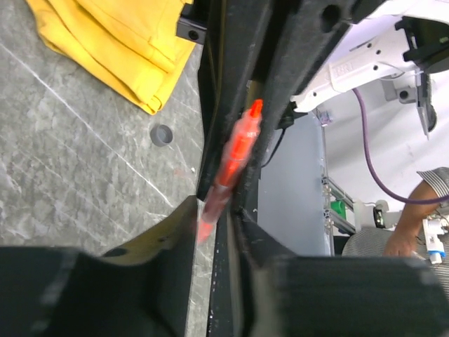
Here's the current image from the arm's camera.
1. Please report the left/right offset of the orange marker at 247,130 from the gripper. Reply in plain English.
Seen from the wrist camera, the orange marker at 247,130 is offset from the fingertips by 1.4 centimetres right.
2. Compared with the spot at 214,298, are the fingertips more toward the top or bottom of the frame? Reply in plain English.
The fingertips are nearer the top of the frame than the spot at 214,298.
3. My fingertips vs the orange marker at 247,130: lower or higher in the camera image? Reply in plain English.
The fingertips are lower in the camera image.
